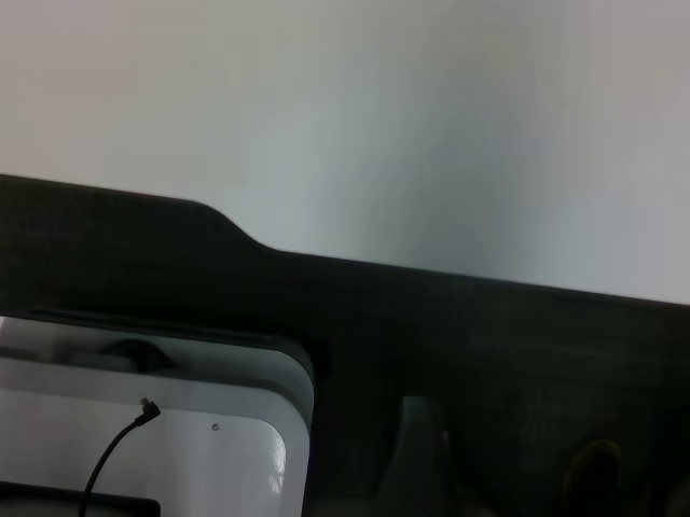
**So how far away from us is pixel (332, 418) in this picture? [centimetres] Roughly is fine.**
approximately 133 centimetres

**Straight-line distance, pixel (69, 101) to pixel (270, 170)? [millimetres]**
approximately 136 millimetres

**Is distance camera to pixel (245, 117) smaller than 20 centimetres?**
nope

